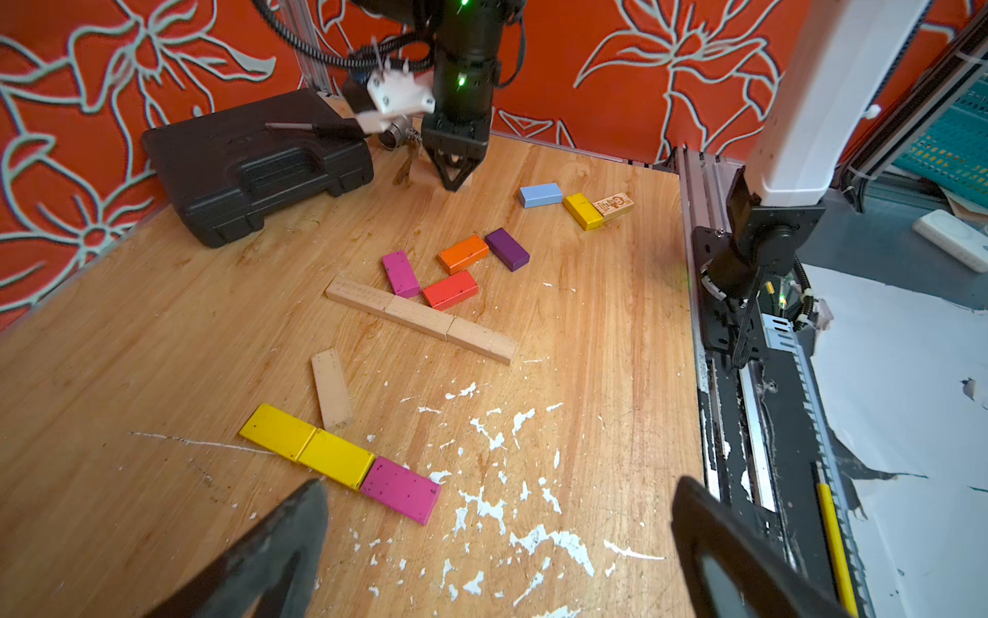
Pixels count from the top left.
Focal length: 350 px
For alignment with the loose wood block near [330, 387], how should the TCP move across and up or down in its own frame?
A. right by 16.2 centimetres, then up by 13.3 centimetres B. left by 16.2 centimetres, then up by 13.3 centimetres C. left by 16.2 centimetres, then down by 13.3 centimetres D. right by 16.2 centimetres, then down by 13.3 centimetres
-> C.
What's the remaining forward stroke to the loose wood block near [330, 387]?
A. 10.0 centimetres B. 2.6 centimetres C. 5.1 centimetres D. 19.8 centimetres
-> D.
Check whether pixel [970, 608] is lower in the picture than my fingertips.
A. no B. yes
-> B.
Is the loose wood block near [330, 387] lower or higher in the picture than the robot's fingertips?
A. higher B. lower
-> A.
